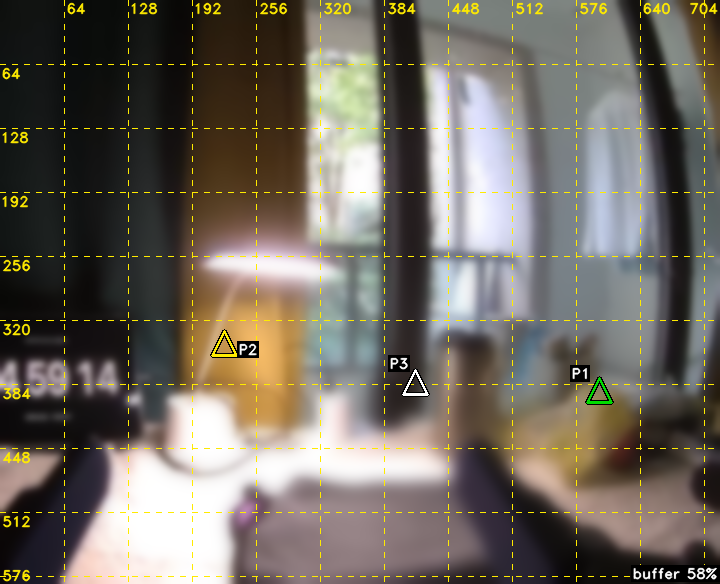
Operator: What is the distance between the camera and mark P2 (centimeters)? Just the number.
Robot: 56.2
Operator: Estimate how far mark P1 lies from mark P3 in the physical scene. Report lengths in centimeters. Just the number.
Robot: 35.6
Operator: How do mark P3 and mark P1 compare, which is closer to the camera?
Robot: mark P1
